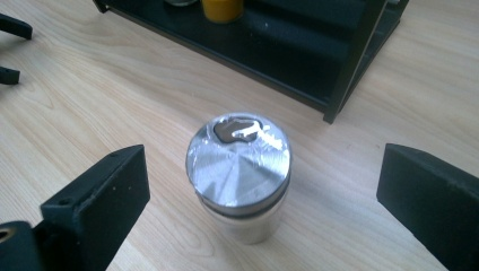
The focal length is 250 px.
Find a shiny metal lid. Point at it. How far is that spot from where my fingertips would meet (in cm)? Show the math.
Where the fingertips would meet: at (258, 149), depth ≈ 11.2 cm
Shiny metal lid: at (238, 157), depth ≈ 12.3 cm
Ahead = object depth - fingertip depth = 12.3 - 11.2 = 1.1 cm
Right of the fingertips ≈ -0.9 cm
Down from the fingertips ≈ 0.4 cm
Straight-line distance = √(ahead² + right² + down²) = √(1.1² + (-0.9)² + 0.4²) = 1.5 cm
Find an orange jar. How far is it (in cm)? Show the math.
Position in the image: (228, 14)
Edges: (203, 11), (242, 11)
Size in the image = 242 - 203 = 39 px
Physical size ≈ 5.4 cm
Distance from the camera = focal length · physical size / size in the image = 250 · 5.4 / 39 = 34.6 cm
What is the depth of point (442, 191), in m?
0.069
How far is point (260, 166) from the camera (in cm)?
12.0
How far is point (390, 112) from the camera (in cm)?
26.0
